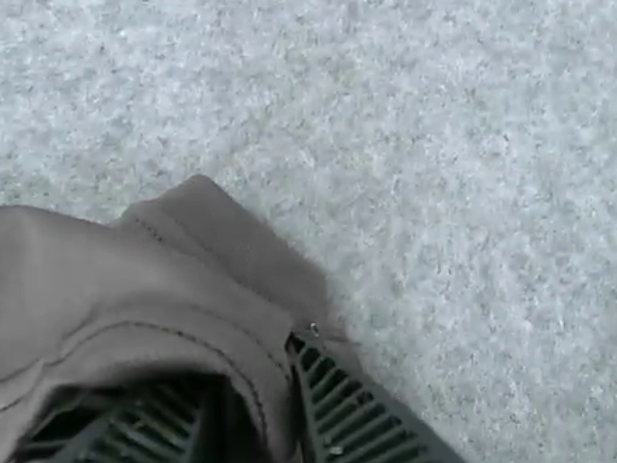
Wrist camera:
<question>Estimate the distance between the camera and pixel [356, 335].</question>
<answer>Approximately 202 mm</answer>
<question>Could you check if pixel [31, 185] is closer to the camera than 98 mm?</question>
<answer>No</answer>
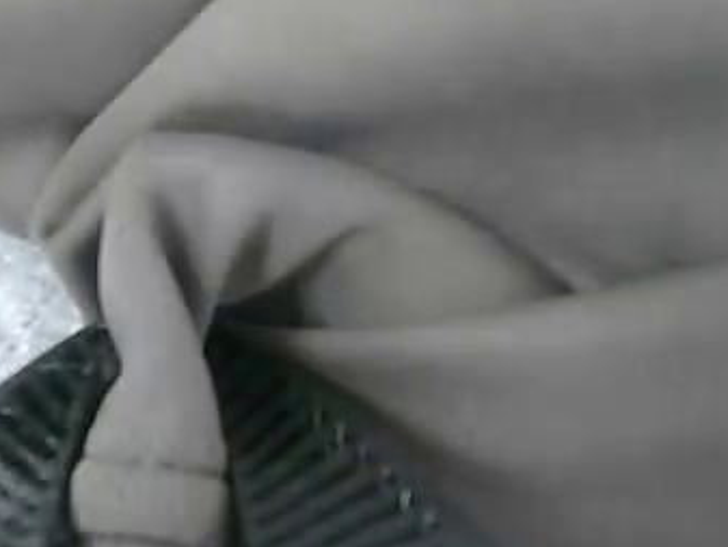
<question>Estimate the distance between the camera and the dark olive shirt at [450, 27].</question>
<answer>Approximately 132 mm</answer>
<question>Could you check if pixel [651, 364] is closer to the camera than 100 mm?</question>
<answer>No</answer>
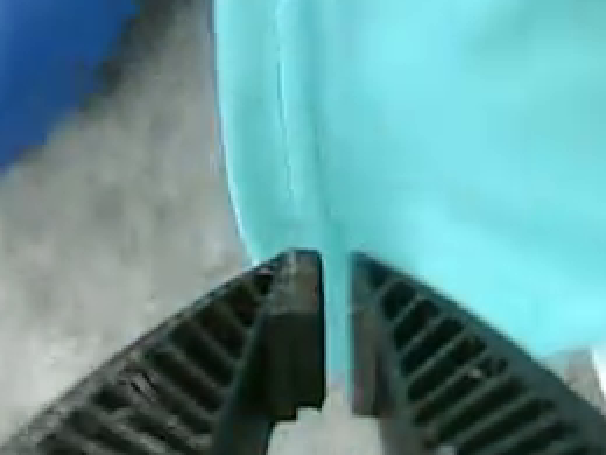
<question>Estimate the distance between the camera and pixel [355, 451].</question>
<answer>Approximately 217 mm</answer>
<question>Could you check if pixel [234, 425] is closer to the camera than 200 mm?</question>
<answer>Yes</answer>
